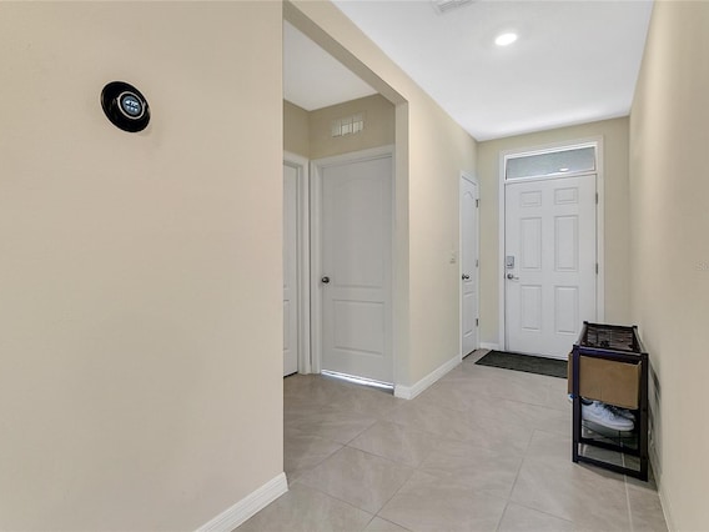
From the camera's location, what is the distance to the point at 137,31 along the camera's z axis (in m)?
1.27

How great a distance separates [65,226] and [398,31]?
222 cm

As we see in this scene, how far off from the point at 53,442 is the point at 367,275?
274 cm

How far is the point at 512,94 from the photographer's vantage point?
3.42 m

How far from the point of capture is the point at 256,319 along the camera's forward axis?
1735 millimetres

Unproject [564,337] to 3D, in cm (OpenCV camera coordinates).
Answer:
(227, 78, 435)

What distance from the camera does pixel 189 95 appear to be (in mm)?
1438

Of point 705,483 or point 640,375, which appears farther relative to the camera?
point 640,375

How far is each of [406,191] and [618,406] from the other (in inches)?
74.9

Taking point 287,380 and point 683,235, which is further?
point 287,380

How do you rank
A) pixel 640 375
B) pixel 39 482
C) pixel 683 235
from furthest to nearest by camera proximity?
pixel 640 375 → pixel 683 235 → pixel 39 482

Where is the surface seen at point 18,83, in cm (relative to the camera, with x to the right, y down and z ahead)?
(-88, -48, 101)

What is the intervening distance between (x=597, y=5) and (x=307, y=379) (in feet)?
11.2

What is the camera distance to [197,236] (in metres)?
1.47

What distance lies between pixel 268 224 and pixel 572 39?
92.5 inches

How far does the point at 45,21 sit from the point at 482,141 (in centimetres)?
446

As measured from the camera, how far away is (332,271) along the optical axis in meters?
3.81

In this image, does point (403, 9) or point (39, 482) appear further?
point (403, 9)

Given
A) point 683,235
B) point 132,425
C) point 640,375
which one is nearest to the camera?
point 132,425

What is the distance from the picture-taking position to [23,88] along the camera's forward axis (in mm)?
1015

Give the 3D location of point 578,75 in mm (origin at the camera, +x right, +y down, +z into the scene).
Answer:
(1723, -1467, 3103)

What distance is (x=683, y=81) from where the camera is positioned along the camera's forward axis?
150 cm

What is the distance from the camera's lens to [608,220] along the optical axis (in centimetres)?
410
